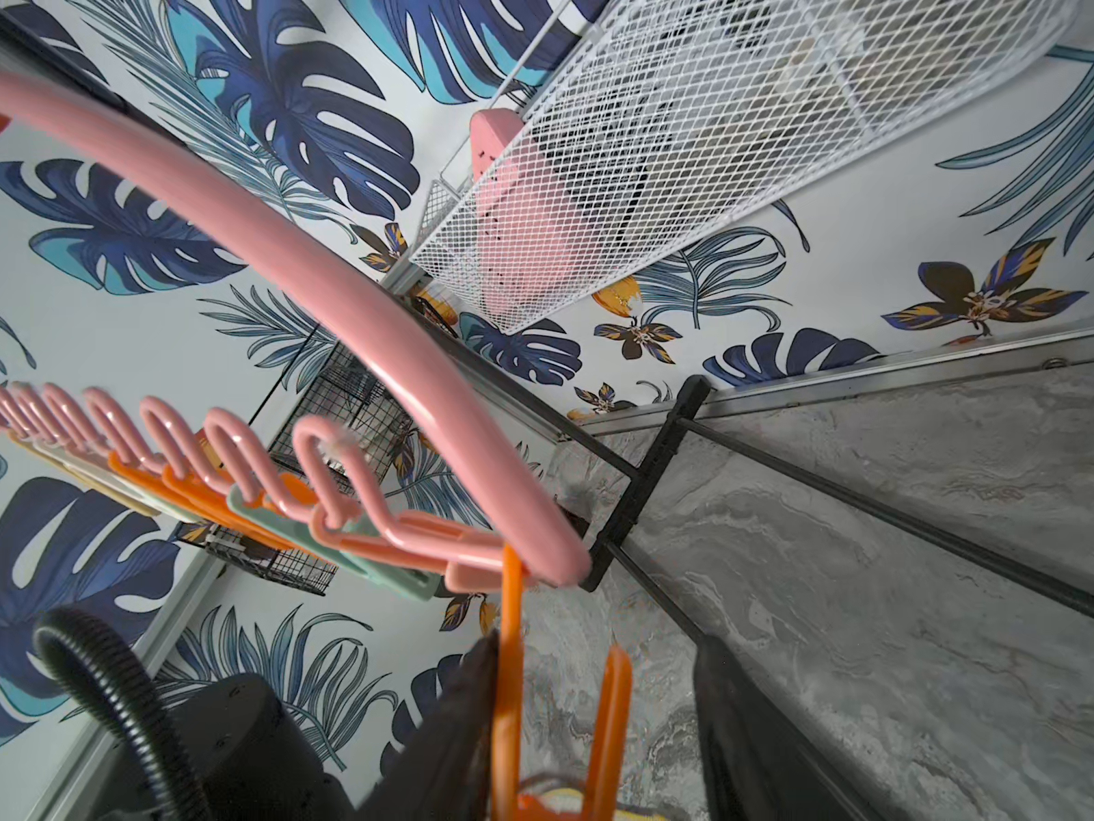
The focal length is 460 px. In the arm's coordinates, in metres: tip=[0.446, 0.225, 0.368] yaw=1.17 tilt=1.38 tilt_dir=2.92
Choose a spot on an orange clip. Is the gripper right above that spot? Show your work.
Orange clip: pixel (509, 626)
Where the gripper would land: (603, 663)
Offset right in the image ~ -0.005 m
Offset up in the image ~ 0.002 m
Image right, in the arm's axes = (cos(yaw), sin(yaw)) = (cos(1.17), sin(1.17)) = (0.390, 0.921)
Image up, in the arm's axes = (-sin(yaw), cos(yaw)) = (-0.921, 0.390)
Move = offset right * image right + offset up * image up = -0.005 * (0.390, 0.921) + 0.002 * (-0.921, 0.390) = (-0.004, -0.004) m
Goal = tip + move = (0.446, 0.225) + (-0.004, -0.004) = (0.442, 0.221) m
Distance to move = sqrt((-0.004)**2 + (-0.004)**2) = 0.006 m
Lined up (within 0.02 m)? 0.006 < 0.02, so yes
